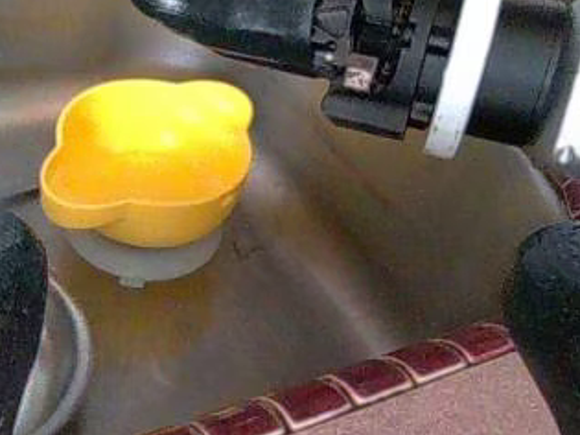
distance camera to point (251, 347) (cm)	39.4
point (262, 150) distance to camera (cm)	46.1
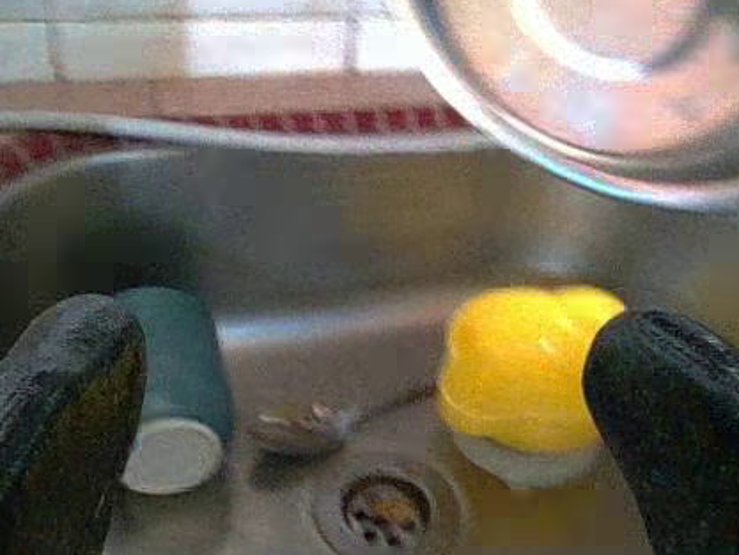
distance camera to point (215, 4) (cm)	43.6
point (25, 437) distance to camera (cm)	6.5
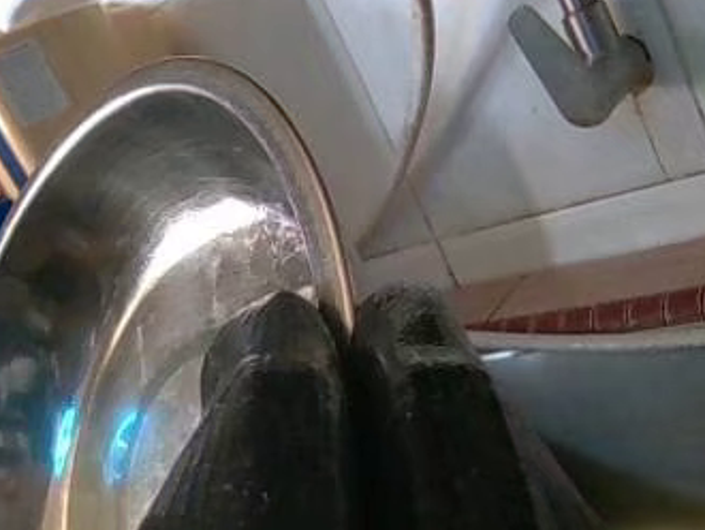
distance camera to point (505, 184) (cm)	55.4
point (165, 310) distance to camera (cm)	19.5
